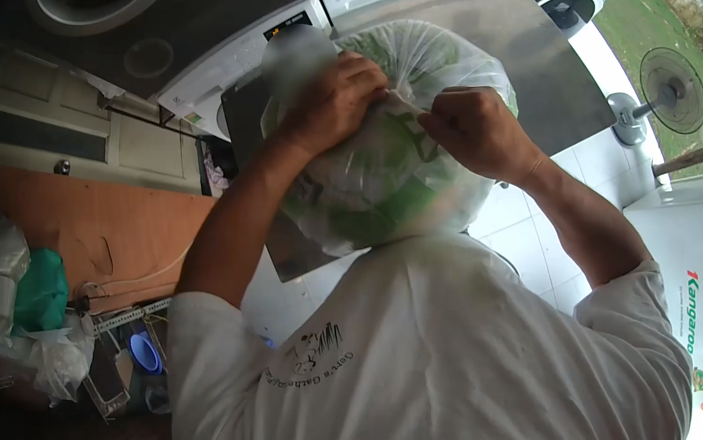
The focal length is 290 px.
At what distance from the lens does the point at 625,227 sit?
210mm

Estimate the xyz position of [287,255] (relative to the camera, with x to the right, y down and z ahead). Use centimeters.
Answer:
(-15.1, 8.3, 66.4)

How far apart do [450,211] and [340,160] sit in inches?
5.97

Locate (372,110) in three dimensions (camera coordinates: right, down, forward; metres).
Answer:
(0.022, -0.129, 0.321)

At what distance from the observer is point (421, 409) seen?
15.0cm

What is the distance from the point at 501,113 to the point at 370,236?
0.205 meters

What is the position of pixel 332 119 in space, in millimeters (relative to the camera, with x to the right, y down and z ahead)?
(-21, -105, 288)

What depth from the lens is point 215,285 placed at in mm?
294

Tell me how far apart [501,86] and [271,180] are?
314 mm

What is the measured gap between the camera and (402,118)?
0.308 metres

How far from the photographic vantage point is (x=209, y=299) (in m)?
0.276

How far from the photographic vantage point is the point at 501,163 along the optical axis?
226 mm

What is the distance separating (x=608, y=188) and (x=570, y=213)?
1424mm

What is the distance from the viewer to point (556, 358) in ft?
0.481

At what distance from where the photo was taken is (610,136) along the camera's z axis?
42.06 inches

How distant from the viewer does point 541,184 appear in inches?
8.96

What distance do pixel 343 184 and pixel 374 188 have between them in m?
0.037

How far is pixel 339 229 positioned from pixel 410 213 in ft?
0.300
